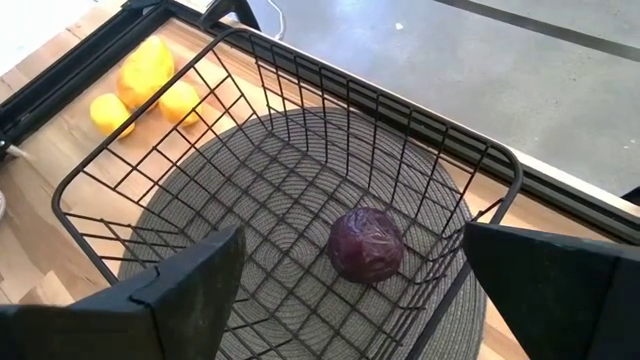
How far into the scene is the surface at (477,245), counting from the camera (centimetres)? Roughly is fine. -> 10 centimetres
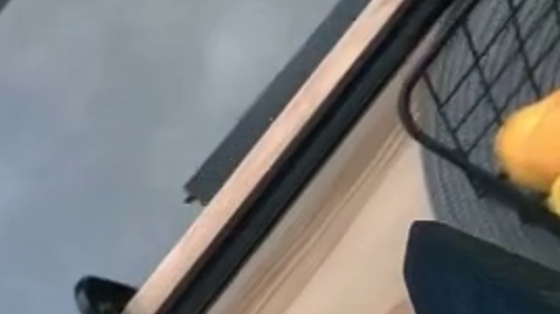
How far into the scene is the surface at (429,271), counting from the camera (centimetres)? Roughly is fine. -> 11 centimetres
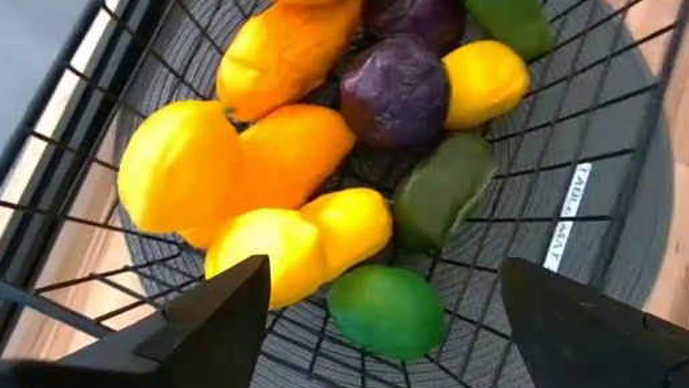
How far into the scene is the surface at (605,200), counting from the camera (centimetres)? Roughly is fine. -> 29 centimetres
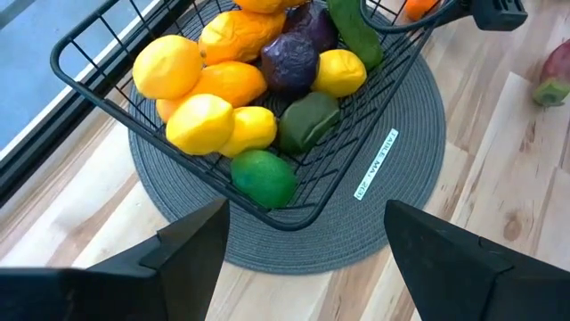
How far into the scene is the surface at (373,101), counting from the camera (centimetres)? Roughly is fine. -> 35 centimetres
